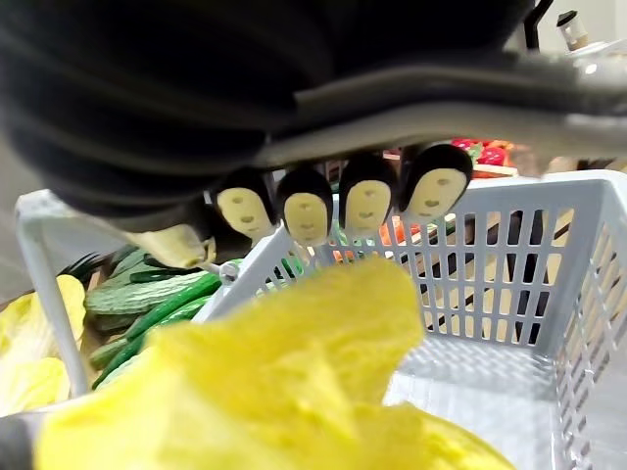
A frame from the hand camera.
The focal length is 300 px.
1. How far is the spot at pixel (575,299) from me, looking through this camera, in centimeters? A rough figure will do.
around 22 cm
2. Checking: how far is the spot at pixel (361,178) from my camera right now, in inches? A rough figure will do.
around 3 in
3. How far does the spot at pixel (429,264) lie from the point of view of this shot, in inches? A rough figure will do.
around 11 in
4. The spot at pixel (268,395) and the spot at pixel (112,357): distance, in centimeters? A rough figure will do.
around 55 cm
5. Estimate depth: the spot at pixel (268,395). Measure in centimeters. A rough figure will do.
around 10 cm
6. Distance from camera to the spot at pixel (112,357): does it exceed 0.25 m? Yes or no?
yes
